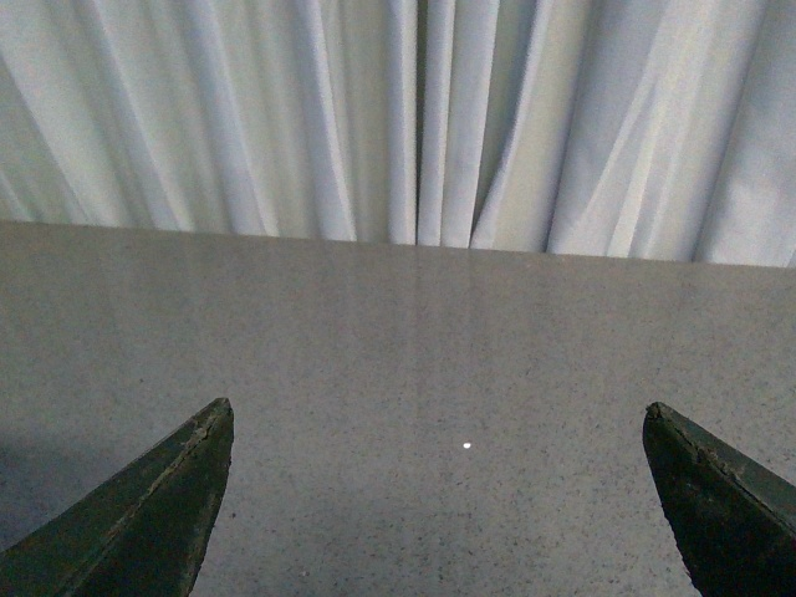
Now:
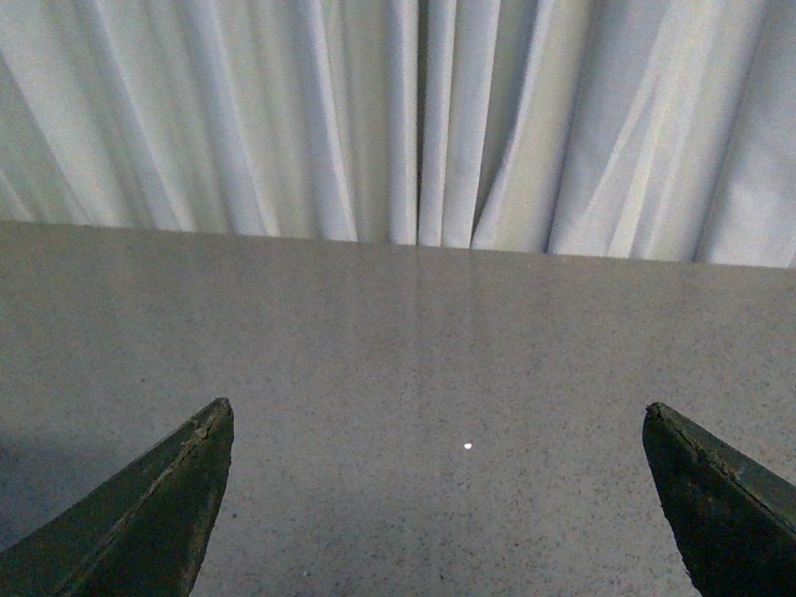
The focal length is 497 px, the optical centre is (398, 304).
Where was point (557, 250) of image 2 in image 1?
[557, 250]
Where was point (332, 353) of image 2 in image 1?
[331, 353]
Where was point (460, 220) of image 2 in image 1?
[459, 220]
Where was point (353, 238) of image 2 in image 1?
[352, 237]
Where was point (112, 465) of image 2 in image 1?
[111, 465]
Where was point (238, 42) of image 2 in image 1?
[237, 43]
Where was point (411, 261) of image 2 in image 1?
[410, 261]
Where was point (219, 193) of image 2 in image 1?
[218, 193]
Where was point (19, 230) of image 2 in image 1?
[18, 231]
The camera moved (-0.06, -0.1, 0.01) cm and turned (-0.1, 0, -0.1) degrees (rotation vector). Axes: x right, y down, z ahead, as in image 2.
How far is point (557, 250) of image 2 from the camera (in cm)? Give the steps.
Match in image 1: (557, 250)
Lens distortion: small
Corrected for the turn = (557, 250) rotated by (0.1, 0, 0.1) degrees = (557, 249)
Parallax in y = 249 - 250 = -1 px, too small to triangulate
Depth by eye ~ 63.0 cm
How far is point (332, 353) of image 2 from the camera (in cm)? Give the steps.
Match in image 1: (331, 353)
Lens distortion: small
Corrected for the turn = (331, 353) rotated by (0.1, 0, 0.1) degrees = (331, 352)
Parallax in x = 331 - 332 = -1 px, too small to triangulate
Depth by eye ~ 47.2 cm
